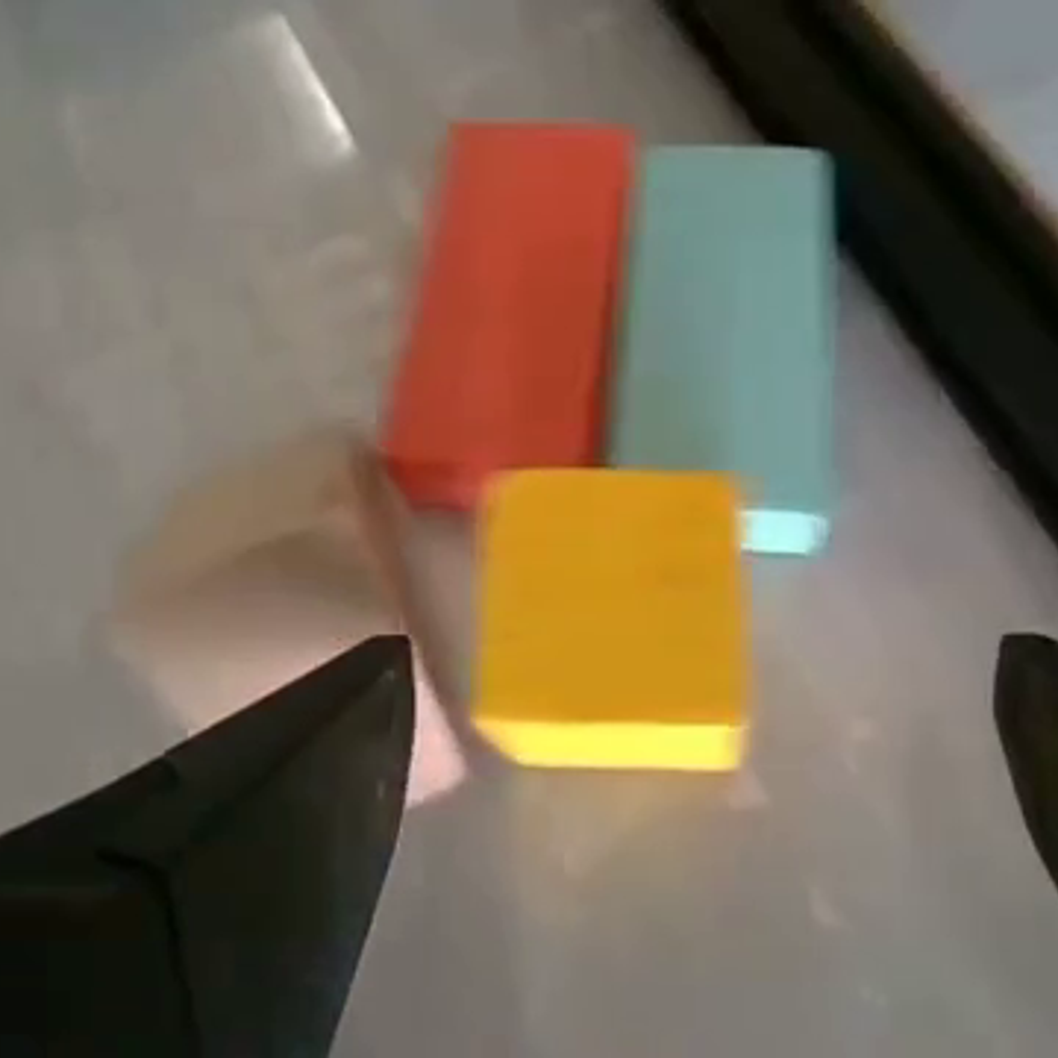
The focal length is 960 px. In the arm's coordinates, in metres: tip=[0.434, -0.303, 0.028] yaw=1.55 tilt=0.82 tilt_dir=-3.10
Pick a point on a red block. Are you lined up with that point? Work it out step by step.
Red block: pixel (515, 310)
Going straight down, the gripper lands at: (701, 694)
Error right in the image ≈ -0.024 m
Error up in the image ≈ 0.058 m
Image right, in the arm's axes = (cos(yaw), sin(yaw)) = (cos(1.55), sin(1.55)) = (0.021, 1.000)
Image up, in the arm's axes = (-sin(yaw), cos(yaw)) = (-1.000, 0.021)
Move = error right × image right + error up × image up = -0.024 × (0.021, 1.000) + 0.058 × (-1.000, 0.021) = (-0.059, -0.023) m
Goal = tip + move = (0.434, -0.303) + (-0.059, -0.023) = (0.375, -0.326) m
Distance to move = √((-0.059)² + (-0.023)²) = 0.063 m
Lined up (within 0.02 m)? 0.063 ≥ 0.02, so no
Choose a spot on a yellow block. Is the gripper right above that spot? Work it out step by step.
Yellow block: pixel (609, 615)
Going straight down, the gripper lands at: (701, 694)
Error right in the image ≈ -0.010 m
Error up in the image ≈ 0.006 m
Image right, in the arm's axes = (cos(yaw), sin(yaw)) = (cos(1.55), sin(1.55)) = (0.021, 1.000)
Image up, in the arm's axes = (-sin(yaw), cos(yaw)) = (-1.000, 0.021)
Move = error right × image right + error up × image up = -0.010 × (0.021, 1.000) + 0.006 × (-1.000, 0.021) = (-0.006, -0.010) m
Goal = tip + move = (0.434, -0.303) + (-0.006, -0.010) = (0.428, -0.313) m
Distance to move = √((-0.006)² + (-0.010)²) = 0.012 m
Lined up (within 0.02 m)? 0.012 < 0.02, so yes
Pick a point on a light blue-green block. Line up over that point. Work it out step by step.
Light blue-green block: pixel (733, 336)
Going straight down, the gripper lands at: (701, 694)
Error right in the image ≈ 0.006 m
Error up in the image ≈ 0.050 m
Image right, in the arm's axes = (cos(yaw), sin(yaw)) = (cos(1.55), sin(1.55)) = (0.021, 1.000)
Image up, in the arm's axes = (-sin(yaw), cos(yaw)) = (-1.000, 0.021)
Move = error right × image right + error up × image up = 0.006 × (0.021, 1.000) + 0.050 × (-1.000, 0.021) = (-0.050, 0.007) m
Goal = tip + move = (0.434, -0.303) + (-0.050, 0.007) = (0.384, -0.296) m
Distance to move = √((-0.050)² + 0.007²) = 0.050 m
Lined up before moving (within 0.02 m)? 0.050 ≥ 0.02, so no
